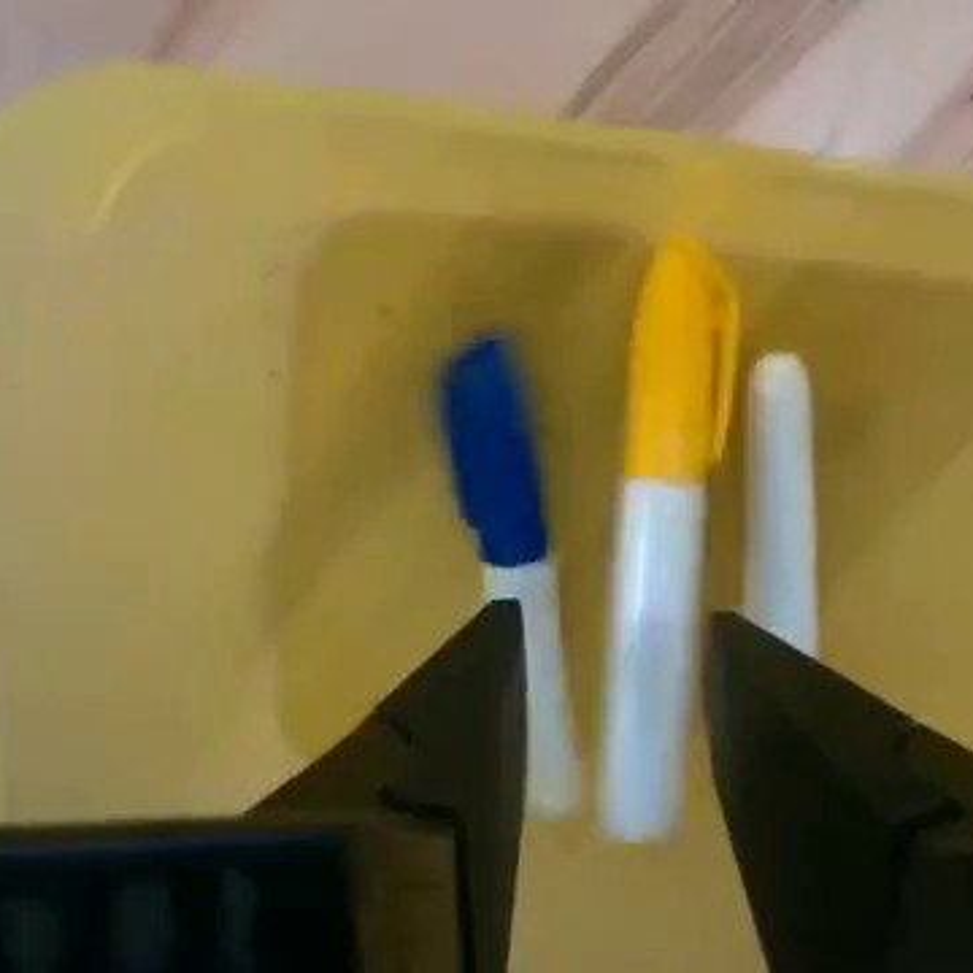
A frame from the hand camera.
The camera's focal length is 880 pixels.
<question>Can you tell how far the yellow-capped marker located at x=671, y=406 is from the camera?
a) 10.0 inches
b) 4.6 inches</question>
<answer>b</answer>
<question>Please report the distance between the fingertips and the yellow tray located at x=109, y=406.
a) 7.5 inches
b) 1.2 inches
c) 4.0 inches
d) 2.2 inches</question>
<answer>c</answer>
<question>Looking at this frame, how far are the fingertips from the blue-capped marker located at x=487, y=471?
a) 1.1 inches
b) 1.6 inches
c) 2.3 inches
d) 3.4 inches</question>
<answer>b</answer>
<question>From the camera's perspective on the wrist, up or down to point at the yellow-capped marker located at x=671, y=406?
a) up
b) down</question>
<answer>a</answer>
